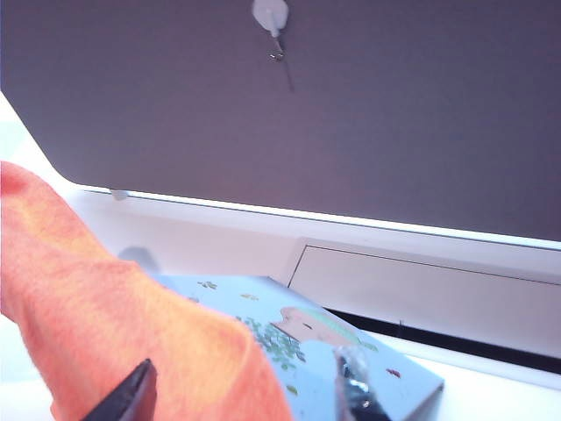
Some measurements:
Where is the small hook located at (270, 17) vertically relative to where my hand is pointing, in the wrist camera image? up 4.3 cm
Could you estimate how far the small hook located at (270, 17) is from the camera? 33.5 cm
